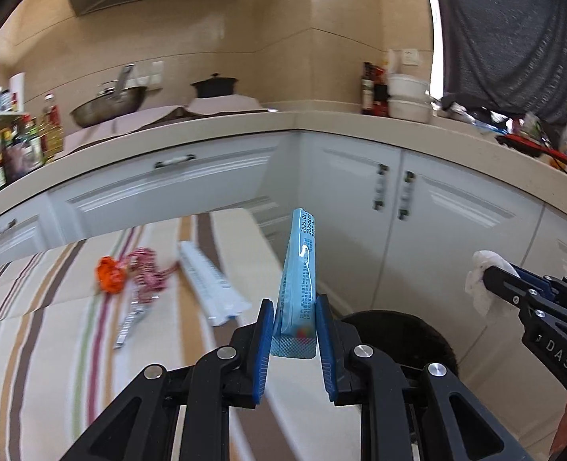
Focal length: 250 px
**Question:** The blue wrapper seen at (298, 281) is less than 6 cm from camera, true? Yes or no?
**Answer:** No.

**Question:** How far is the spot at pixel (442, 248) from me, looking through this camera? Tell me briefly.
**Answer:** Around 46.4 cm.

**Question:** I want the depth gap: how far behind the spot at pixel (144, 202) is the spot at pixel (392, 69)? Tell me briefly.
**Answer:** About 23.2 cm.

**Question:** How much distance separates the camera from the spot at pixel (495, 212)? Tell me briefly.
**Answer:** I'd estimate 33.6 cm.

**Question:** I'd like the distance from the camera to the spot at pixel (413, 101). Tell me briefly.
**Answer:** The camera is 76.0 cm from the spot at pixel (413, 101).

